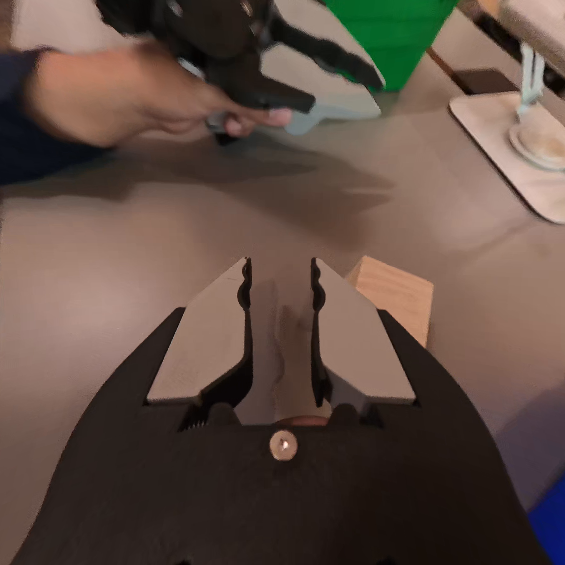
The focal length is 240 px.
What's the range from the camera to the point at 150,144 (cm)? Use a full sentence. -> The point at 150,144 lies at roughly 25 centimeters from the camera.
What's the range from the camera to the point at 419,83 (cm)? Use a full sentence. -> The point at 419,83 lies at roughly 36 centimeters from the camera.
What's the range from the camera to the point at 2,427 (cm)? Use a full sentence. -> The point at 2,427 lies at roughly 14 centimeters from the camera.
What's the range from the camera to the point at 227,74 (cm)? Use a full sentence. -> The point at 227,74 lies at roughly 14 centimeters from the camera.
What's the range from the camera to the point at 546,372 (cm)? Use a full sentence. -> The point at 546,372 lies at roughly 20 centimeters from the camera.
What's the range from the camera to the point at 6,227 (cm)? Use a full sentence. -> The point at 6,227 lies at roughly 19 centimeters from the camera.
